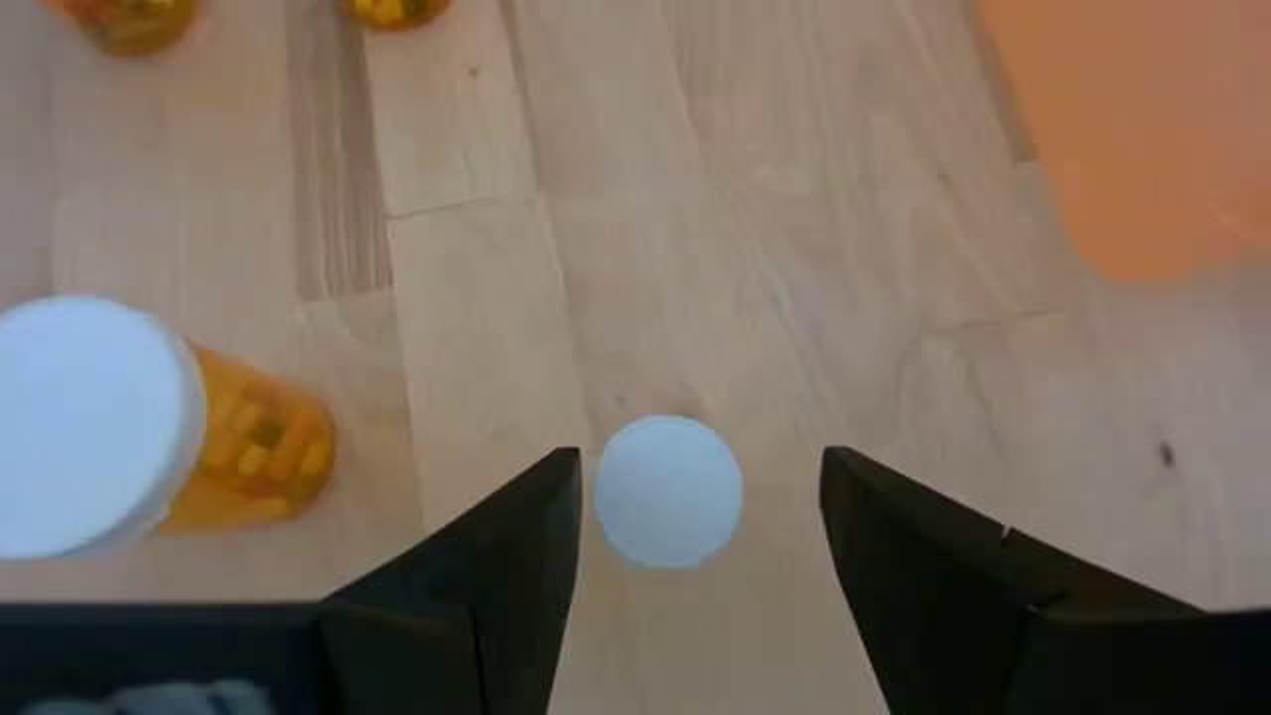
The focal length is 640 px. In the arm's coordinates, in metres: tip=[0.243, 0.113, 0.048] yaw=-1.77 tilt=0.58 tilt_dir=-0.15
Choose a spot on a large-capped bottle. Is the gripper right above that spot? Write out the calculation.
Large-capped bottle: pixel (120, 429)
Where the gripper would land: (700, 471)
Gap right in the image ~ -0.099 m
Gap up in the image ~ 0.006 m
Image right, in the arm's axes = (cos(yaw), sin(yaw)) = (cos(-1.77), sin(-1.77)) = (-0.198, -0.980)
Image up, in the arm's axes = (-sin(yaw), cos(yaw)) = (0.980, -0.198)
Move = gap right * image right + gap up * image up = -0.099 * (-0.198, -0.980) + 0.006 * (0.980, -0.198) = (0.025, 0.096) m
New position = tip + move = (0.243, 0.113) + (0.025, 0.096) = (0.268, 0.209) m
Distance to move = sqrt(0.025**2 + 0.096**2) = 0.099 m
Lined up (within 0.02 m)? 0.099 >= 0.02, so no
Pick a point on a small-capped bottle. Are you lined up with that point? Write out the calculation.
Small-capped bottle: pixel (668, 493)
Where the gripper would land: (700, 471)
Gap right in the image ~ -0.005 m
Gap up in the image ~ -0.004 m
Image right, in the arm's axes = (cos(yaw), sin(yaw)) = (cos(-1.77), sin(-1.77)) = (-0.198, -0.980)
Image up, in the arm's axes = (-sin(yaw), cos(yaw)) = (0.980, -0.198)
Move = gap right * image right + gap up * image up = -0.005 * (-0.198, -0.980) + (-0.004) * (0.980, -0.198) = (-0.003, 0.006) m
New position = tip + move = (0.243, 0.113) + (-0.003, 0.006) = (0.240, 0.119) m
Distance to move = sqrt((-0.003)**2 + 0.006**2) = 0.007 m
Lined up (within 0.02 m)? 0.007 < 0.02, so yes
